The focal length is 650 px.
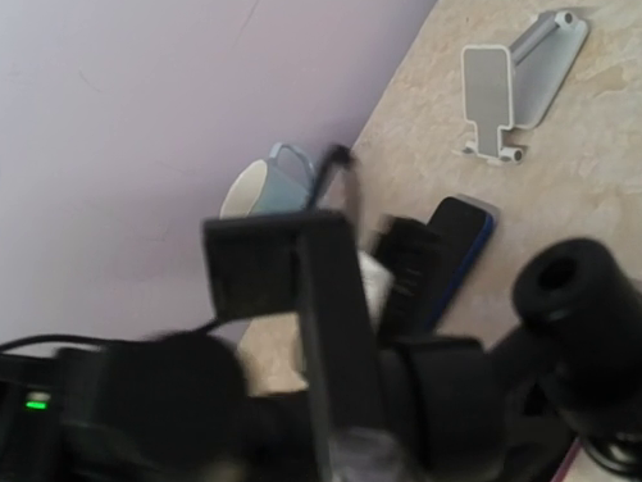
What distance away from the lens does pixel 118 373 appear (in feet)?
0.766

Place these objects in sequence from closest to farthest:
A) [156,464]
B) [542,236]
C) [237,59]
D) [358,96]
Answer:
[156,464] < [542,236] < [237,59] < [358,96]

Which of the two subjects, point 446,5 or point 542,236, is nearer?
point 542,236

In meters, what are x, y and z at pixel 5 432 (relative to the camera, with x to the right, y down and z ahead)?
(-0.149, 0.091, 0.285)

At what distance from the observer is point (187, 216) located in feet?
2.487

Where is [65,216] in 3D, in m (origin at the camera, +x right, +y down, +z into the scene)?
(-0.283, -0.028, 0.697)

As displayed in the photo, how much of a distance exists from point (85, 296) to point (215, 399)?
0.545 metres

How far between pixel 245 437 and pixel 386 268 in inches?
3.98

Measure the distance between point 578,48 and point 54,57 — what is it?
51.9cm

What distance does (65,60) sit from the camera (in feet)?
2.161

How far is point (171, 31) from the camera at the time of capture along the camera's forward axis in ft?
2.297

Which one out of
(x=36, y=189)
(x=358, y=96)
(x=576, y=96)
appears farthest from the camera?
(x=358, y=96)

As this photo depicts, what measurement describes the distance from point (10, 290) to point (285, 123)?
37.4cm

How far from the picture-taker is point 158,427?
0.224 metres

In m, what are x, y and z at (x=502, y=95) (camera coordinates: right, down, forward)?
(0.146, -0.117, 0.508)

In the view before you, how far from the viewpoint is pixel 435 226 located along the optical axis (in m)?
0.554

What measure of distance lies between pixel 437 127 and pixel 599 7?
194 millimetres

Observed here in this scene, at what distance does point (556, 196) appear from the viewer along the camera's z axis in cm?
46.9

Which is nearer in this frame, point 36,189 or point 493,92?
point 493,92

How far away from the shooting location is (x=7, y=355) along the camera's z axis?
313mm

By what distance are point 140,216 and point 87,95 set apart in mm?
148

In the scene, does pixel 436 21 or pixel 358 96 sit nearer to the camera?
pixel 436 21

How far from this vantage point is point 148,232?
2.434ft
